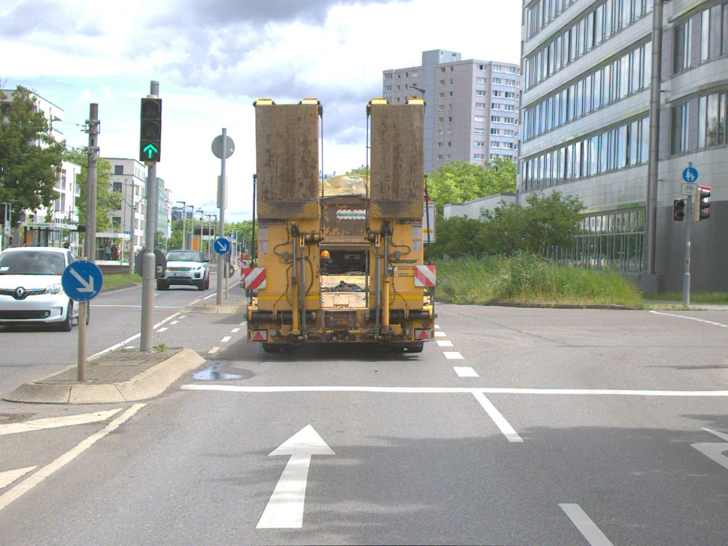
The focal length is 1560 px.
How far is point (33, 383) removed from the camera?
17529 mm

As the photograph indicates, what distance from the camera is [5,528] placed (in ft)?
27.7

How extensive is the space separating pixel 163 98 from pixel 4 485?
10513mm

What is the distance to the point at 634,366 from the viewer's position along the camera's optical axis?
20686 mm

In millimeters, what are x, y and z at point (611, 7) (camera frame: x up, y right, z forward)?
(13435, 12614, 79364)

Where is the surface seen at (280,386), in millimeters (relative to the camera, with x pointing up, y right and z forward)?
(-1241, -925, 17261)

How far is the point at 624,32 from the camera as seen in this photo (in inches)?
2975

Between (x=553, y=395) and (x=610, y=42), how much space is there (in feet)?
214

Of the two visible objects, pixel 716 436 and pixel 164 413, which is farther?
pixel 164 413

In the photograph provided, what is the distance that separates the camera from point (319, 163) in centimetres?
2023

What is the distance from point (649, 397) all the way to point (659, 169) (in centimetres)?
5254

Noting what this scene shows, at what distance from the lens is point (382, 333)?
20.5 metres

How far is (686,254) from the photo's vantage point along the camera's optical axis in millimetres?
64297

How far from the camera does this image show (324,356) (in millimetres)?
21931

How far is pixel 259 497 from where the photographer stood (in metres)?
9.60

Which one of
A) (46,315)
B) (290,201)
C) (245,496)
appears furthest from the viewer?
(46,315)

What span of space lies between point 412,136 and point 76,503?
38.3ft

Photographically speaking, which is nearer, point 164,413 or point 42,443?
point 42,443

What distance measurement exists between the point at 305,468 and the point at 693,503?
278 centimetres

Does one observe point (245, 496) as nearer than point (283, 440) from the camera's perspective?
Yes

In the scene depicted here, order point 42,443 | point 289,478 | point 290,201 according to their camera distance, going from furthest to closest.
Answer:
point 290,201 > point 42,443 > point 289,478

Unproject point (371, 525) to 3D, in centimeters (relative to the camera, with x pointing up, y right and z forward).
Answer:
(-139, 4, 866)

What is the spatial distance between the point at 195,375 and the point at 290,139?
3.77 meters
